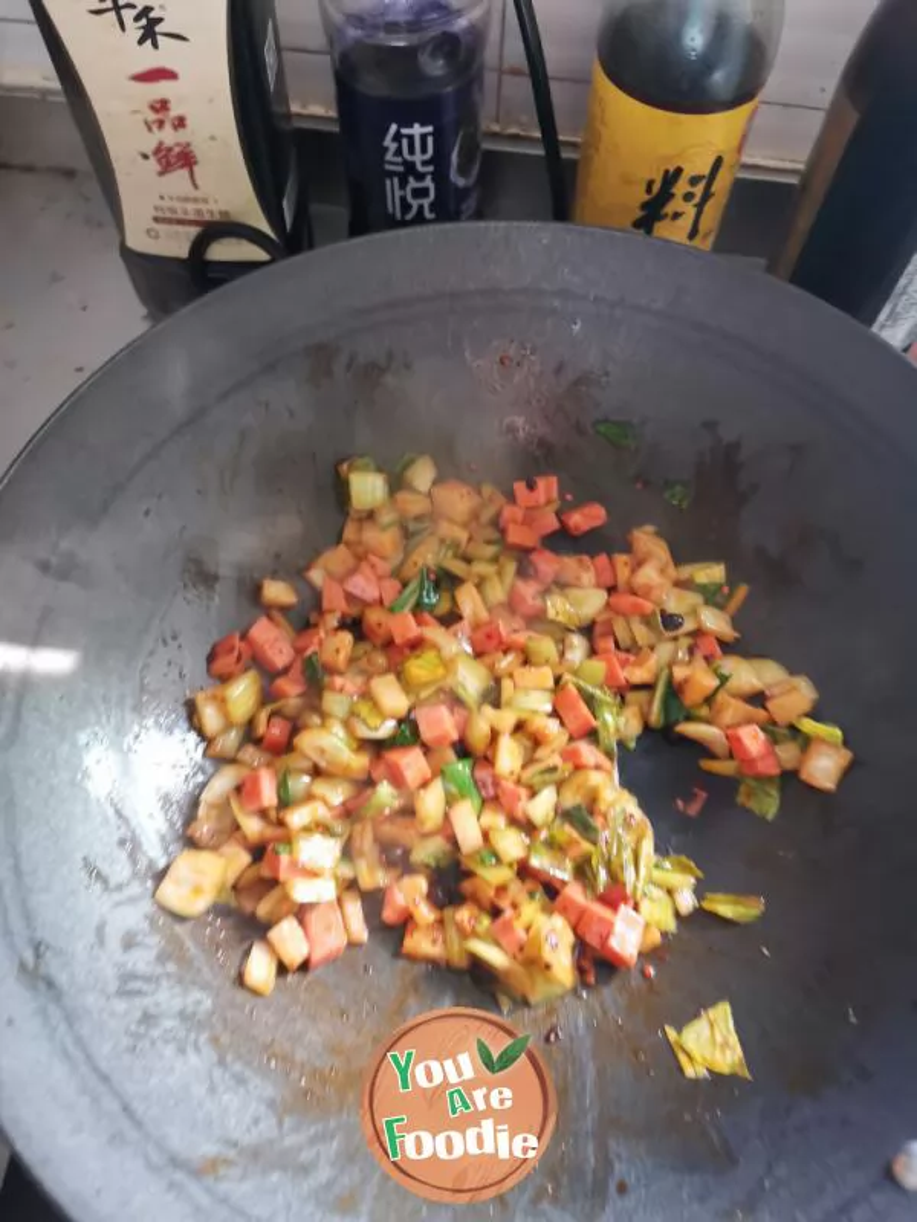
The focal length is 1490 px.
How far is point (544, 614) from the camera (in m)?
0.653
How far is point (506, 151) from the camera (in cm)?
69.1
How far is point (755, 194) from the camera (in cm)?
69.2
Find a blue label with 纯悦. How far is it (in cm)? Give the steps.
Position in the image: (411, 155)
Opposite edges: (350, 202), (482, 96)
Size in pixels = sqrt((482 - 350)^2 + (202 - 96)^2) = 169 px
Actual size ≈ 6.9 cm
Distance = focal length * actual size / size in pixels = 1490 * 6.9 / 169 = 60.8 cm
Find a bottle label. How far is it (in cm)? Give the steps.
Position in the image: (657, 165)
Opposite edges: (583, 150), (732, 181)
Size in pixels = sqrt((732 - 583)^2 + (181 - 150)^2) = 152 px
Actual size ≈ 6.2 cm
Distance = focal length * actual size / size in pixels = 1490 * 6.2 / 152 = 60.8 cm
